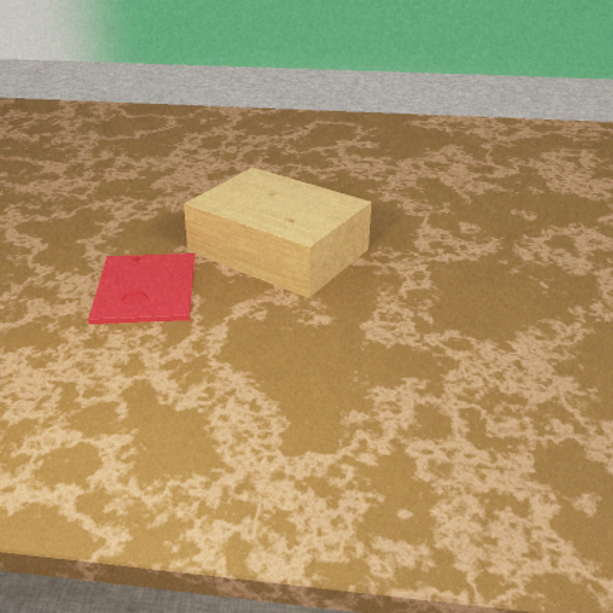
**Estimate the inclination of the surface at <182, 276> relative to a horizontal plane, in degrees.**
0 degrees

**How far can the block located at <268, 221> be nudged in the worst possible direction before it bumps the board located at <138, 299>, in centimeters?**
1 cm

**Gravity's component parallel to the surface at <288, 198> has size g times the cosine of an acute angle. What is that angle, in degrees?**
90 degrees

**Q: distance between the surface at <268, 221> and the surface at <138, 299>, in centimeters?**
20 cm

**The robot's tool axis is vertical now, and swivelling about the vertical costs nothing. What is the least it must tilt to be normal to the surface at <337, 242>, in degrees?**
90 degrees

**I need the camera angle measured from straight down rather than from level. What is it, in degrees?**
55 degrees

